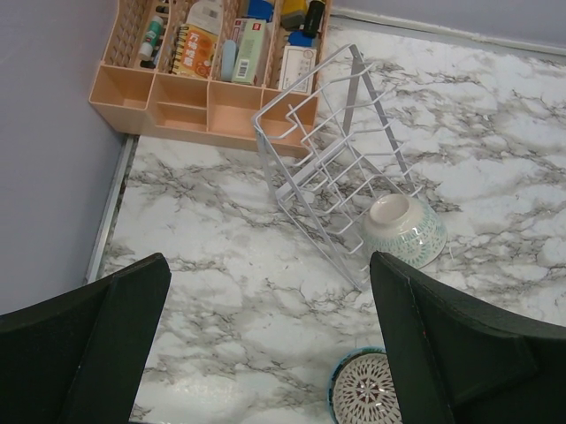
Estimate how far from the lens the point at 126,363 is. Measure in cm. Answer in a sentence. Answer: In camera coordinates, the point at 126,363 has a depth of 11.1 cm.
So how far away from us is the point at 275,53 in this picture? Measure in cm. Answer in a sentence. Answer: Looking through the camera, the point at 275,53 is about 60.3 cm away.
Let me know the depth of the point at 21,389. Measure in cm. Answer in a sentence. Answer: From the viewpoint of this photo, the point at 21,389 is 6.8 cm away.
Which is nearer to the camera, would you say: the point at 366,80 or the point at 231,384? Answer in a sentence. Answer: Weighing the point at 366,80 against the point at 231,384 for camera distance, the nearer is the point at 366,80.
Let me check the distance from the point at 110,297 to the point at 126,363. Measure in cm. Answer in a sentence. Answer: Measured point to point, the point at 110,297 and the point at 126,363 are 2.5 cm apart.
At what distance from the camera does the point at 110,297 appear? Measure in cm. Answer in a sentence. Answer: The point at 110,297 has a depth from the camera of 10.2 cm.
